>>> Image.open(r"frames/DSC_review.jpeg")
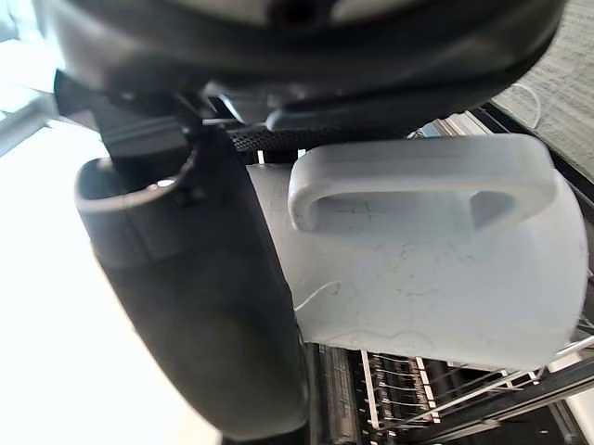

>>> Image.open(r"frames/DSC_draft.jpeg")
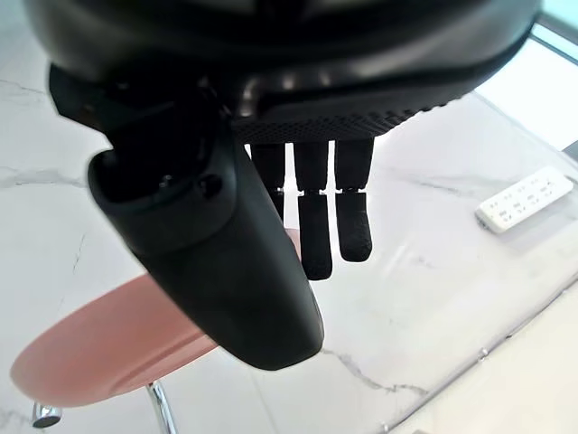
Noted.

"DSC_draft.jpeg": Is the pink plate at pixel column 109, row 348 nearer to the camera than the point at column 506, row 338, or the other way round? I'd say the pink plate at pixel column 109, row 348.
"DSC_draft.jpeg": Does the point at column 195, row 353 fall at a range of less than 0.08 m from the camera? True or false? False
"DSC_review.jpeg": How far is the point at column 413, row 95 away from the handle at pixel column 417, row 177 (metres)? ~0.017 m
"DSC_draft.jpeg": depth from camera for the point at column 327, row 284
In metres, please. Its depth is about 0.583 m.
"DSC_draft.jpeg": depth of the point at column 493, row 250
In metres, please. Its depth is about 0.600 m.
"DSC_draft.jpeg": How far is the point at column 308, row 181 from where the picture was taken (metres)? I'd estimate 0.134 m.
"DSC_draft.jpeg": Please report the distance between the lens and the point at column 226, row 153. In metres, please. Approximately 0.052 m.
